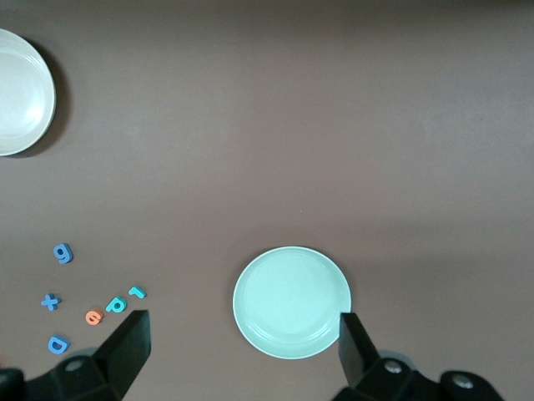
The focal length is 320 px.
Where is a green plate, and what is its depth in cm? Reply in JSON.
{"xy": [292, 302], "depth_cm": 56.2}
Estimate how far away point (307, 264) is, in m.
0.553
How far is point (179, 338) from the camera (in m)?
0.578
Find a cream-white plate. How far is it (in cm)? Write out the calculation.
Location: (21, 92)
Endpoints: (28, 42), (28, 148)
Size in the image = 148 - 42 = 106 px
True size: about 16.5 cm
Distance from the camera = focal length * true size / size in the image = 320 * 16.5 / 106 = 49.8 cm
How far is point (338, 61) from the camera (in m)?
0.519
